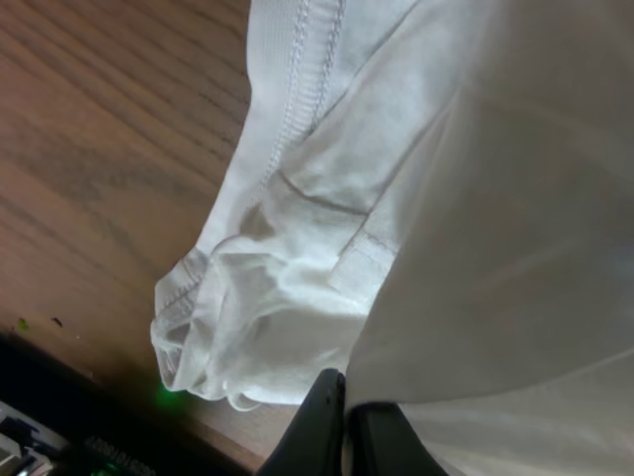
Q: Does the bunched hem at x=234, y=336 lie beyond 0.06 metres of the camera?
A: Yep.
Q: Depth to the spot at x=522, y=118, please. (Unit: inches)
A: 3.7 inches.
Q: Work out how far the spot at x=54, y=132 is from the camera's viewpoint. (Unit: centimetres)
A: 15.7 centimetres.
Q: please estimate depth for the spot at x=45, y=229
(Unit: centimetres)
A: 19.4 centimetres.
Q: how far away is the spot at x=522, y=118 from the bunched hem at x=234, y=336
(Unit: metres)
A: 0.106 metres.
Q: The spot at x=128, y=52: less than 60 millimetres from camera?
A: Nope.
